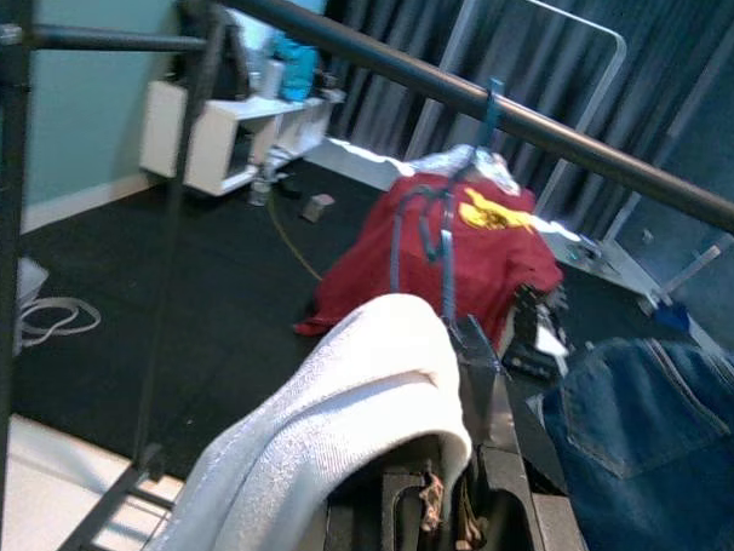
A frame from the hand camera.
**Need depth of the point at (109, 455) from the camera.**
Around 1015 mm.

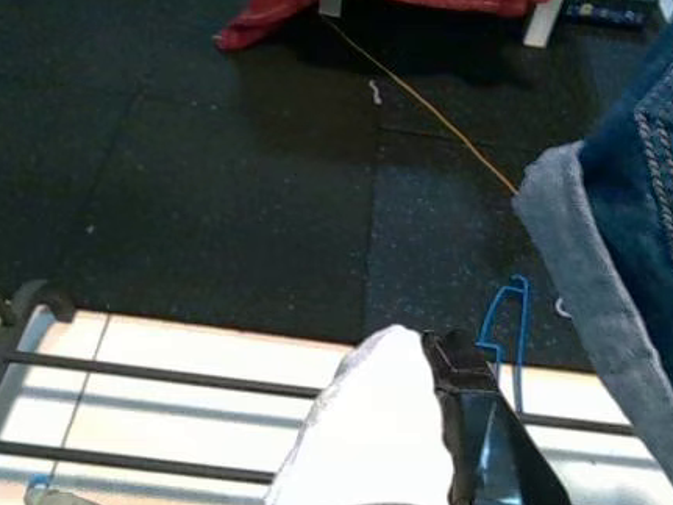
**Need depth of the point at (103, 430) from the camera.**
Around 833 mm.

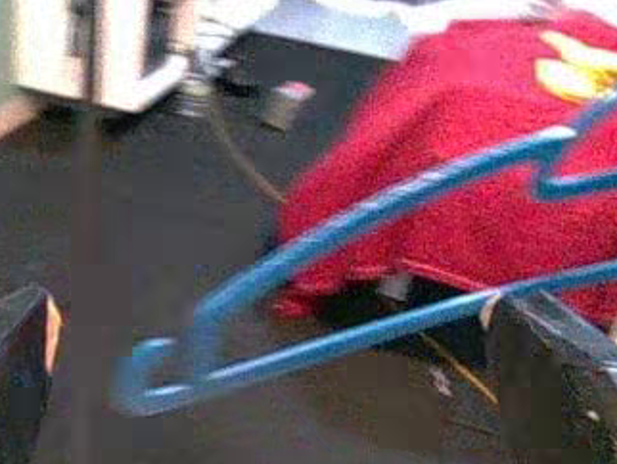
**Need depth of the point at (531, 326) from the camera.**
Around 99 mm.

